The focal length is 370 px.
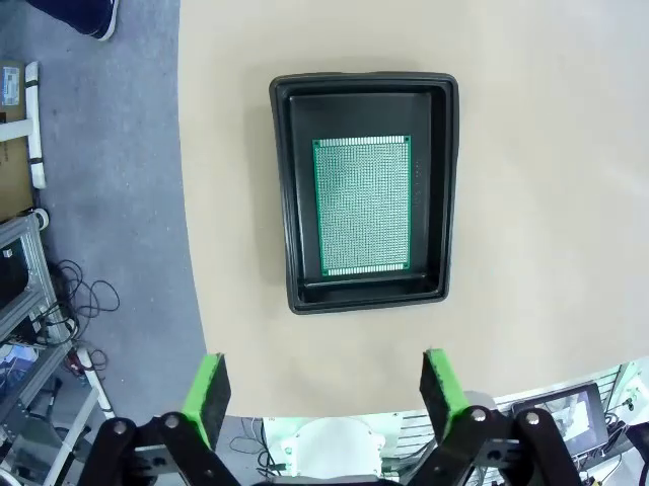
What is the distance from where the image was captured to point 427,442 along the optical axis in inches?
23.69

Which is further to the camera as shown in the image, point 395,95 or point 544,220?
point 544,220

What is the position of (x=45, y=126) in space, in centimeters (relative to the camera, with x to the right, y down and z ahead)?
(-103.3, -45.0, 100.9)

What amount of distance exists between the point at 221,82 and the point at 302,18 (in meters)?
0.081

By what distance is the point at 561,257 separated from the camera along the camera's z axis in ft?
1.103

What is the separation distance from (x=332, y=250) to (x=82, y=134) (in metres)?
1.193

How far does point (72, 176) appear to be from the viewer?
1.094 meters

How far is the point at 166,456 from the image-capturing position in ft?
0.334

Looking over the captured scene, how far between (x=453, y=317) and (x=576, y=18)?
1.102 feet

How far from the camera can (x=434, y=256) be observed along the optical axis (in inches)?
12.08

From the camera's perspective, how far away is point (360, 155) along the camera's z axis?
0.285 metres

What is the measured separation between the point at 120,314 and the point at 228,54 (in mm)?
1376

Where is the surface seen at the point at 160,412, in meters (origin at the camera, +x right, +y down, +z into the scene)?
(-0.802, 0.809, 1.534)

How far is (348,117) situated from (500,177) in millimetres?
148

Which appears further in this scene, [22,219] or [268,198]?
[22,219]

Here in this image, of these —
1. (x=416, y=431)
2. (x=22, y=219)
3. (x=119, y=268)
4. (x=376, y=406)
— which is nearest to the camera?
(x=376, y=406)

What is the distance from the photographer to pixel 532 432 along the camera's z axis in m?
0.088

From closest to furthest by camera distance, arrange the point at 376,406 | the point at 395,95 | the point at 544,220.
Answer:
the point at 395,95 → the point at 544,220 → the point at 376,406

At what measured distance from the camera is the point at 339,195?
0.297 m

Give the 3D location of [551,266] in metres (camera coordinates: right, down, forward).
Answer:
(0.243, 0.021, 0.340)

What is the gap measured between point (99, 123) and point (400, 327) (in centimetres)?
119.9

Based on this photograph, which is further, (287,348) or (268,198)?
(287,348)

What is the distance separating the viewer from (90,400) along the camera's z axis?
4.544 ft
